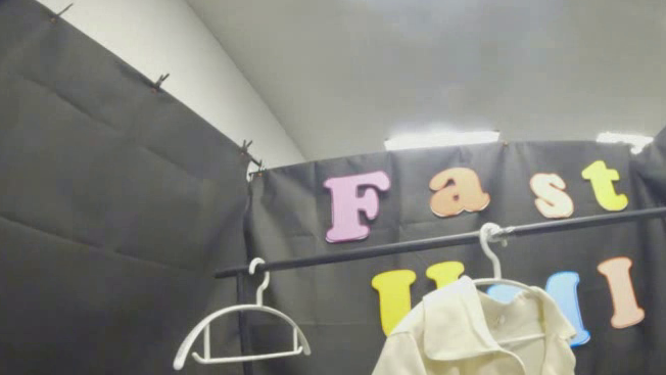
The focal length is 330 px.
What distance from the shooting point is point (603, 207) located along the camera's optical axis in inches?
43.71

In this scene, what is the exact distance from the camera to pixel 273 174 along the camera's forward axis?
168.4cm

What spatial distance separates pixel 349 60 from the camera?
2.646 metres

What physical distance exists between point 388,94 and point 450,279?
2.297 metres

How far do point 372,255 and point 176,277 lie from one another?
746mm

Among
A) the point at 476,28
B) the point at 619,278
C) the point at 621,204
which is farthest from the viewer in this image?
the point at 476,28

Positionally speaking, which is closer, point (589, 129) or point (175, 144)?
point (175, 144)

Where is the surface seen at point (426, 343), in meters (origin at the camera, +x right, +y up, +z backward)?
(0.110, -0.207, -0.332)

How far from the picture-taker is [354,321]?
3.533ft

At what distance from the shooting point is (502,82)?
249.8 cm

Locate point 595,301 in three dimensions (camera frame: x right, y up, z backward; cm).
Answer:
(100.2, -43.5, -87.4)

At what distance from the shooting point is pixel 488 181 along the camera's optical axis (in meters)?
1.360

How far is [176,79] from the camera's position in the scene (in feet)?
5.822

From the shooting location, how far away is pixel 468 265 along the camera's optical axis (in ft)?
3.689

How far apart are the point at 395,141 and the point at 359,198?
2.179 meters

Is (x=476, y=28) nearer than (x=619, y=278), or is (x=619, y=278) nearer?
(x=619, y=278)

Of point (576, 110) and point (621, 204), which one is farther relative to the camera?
point (576, 110)

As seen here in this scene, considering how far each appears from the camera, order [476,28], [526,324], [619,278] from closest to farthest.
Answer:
1. [526,324]
2. [619,278]
3. [476,28]

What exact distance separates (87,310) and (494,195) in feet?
5.068

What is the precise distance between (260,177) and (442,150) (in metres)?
0.927

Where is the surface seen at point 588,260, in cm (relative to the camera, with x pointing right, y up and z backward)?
(102.8, -27.1, -98.8)

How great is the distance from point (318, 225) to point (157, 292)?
756mm

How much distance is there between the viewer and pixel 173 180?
3.736ft
